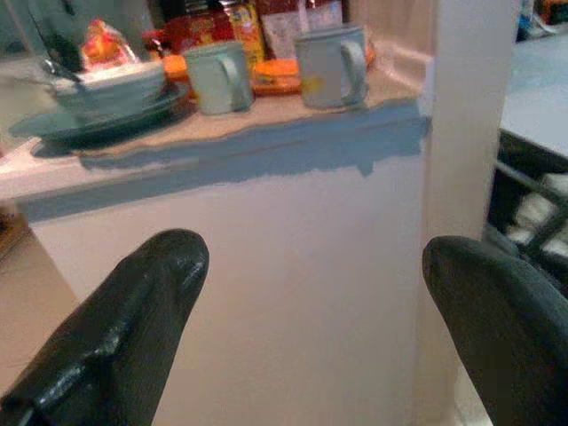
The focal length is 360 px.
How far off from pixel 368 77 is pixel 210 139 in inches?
10.22

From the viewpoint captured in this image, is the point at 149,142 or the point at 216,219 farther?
the point at 216,219

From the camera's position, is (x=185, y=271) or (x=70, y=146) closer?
(x=185, y=271)

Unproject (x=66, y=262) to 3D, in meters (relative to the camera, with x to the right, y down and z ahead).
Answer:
(-0.300, 0.066, 0.489)

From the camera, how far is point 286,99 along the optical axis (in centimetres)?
46.9

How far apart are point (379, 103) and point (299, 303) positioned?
0.33 m

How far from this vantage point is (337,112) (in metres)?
0.40

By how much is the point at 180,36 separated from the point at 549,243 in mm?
706

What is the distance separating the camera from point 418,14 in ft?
1.39

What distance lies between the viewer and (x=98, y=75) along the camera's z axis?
50.8 cm

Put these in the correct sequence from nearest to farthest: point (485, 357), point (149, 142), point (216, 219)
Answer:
point (485, 357), point (149, 142), point (216, 219)

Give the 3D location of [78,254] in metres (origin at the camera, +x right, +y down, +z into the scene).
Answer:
(-0.281, 0.055, 0.484)

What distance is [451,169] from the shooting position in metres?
0.48

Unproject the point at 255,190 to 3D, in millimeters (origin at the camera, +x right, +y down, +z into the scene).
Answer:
(-42, -30, 467)

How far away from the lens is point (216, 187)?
45.7cm

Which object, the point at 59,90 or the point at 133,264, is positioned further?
the point at 59,90

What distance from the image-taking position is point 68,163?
0.40m

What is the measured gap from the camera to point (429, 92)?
421mm

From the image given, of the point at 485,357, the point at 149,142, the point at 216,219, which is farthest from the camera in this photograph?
the point at 216,219

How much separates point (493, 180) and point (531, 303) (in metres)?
0.53

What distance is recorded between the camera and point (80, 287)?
0.52 metres

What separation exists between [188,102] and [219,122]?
0.11 meters

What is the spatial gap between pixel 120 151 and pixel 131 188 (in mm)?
60
